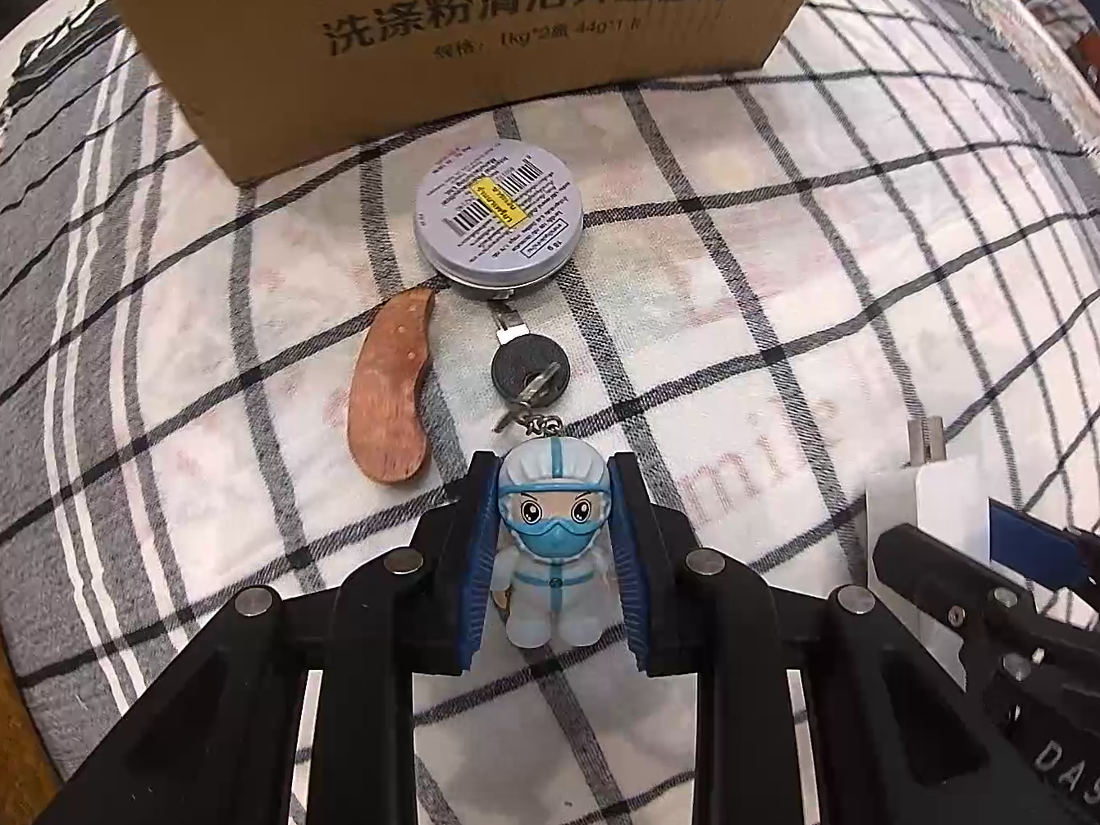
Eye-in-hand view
- How far back from the lens is the small medic figurine keychain at pixel <556, 496>? Answer in a sentence.
- That's 105 mm.
- How wide is the silver round tin at pixel <497, 214> from the gripper's point of view? Tell me briefly.
- 49 mm
- How long would a straight line from the silver round tin at pixel <497, 214> to the black round key at pixel <524, 355> be? Tell me briefly.
- Around 41 mm, point to point.
